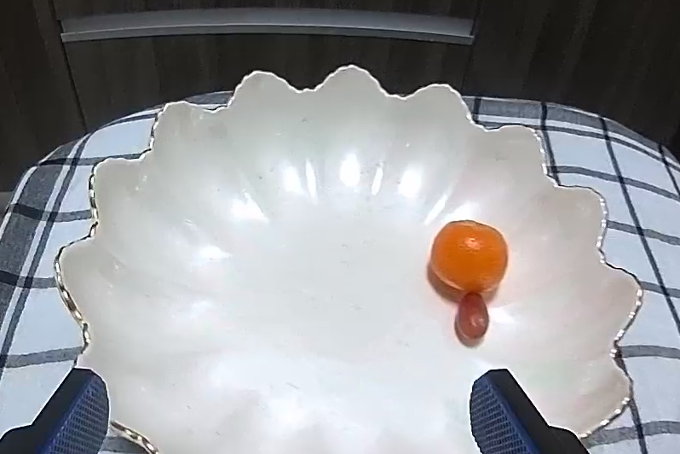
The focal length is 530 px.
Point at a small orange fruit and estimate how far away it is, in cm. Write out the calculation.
Pixel: (467, 259)
Edges: (457, 290), (480, 223)
Size in the image = sqrt((480 - 457)**2 + (290 - 223)**2) = 71 px
Real size ~ 3.9 cm
Distance from the camera = focal length * real size / size in the image = 530 * 3.9 / 71 = 29.1 cm
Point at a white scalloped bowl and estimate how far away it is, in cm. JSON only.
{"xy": [268, 329], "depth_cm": 27.9}
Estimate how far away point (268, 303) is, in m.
0.290
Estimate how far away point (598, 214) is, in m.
0.257
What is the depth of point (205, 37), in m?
0.681
